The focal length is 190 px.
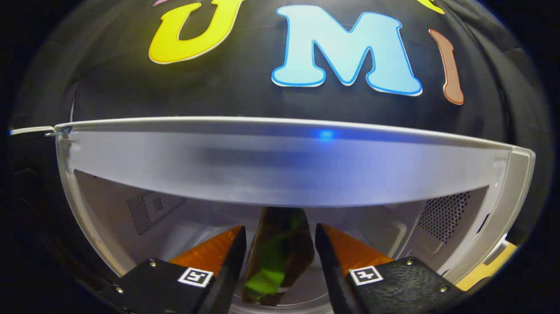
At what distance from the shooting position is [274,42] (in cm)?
33.6

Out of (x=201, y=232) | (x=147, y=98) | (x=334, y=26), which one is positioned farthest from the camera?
(x=147, y=98)

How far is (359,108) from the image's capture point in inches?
13.68

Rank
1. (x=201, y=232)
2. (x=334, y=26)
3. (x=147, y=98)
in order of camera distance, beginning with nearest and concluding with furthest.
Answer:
(x=201, y=232) < (x=334, y=26) < (x=147, y=98)

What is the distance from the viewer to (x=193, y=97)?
36.5cm

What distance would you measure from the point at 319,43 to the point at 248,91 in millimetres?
204

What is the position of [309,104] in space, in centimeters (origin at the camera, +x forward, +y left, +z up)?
(35.5, -5.8, 12.1)

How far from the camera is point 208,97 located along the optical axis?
0.364 m

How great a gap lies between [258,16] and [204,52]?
0.569 feet

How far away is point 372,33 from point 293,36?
201 millimetres

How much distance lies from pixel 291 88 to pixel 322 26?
207 millimetres

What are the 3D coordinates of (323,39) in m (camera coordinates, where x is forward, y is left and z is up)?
(0.326, -0.096, 0.301)

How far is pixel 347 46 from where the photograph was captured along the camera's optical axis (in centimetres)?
32.4

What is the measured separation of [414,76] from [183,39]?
1.936ft

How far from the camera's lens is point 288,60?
0.341m

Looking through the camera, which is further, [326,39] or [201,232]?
[326,39]

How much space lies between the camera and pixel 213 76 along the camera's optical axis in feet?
1.164

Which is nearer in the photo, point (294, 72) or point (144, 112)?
point (294, 72)

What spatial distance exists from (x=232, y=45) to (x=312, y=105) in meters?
0.245

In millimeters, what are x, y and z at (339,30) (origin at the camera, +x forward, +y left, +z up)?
(319, -139, 340)

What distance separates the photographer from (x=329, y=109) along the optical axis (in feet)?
1.158

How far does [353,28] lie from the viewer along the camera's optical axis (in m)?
0.314
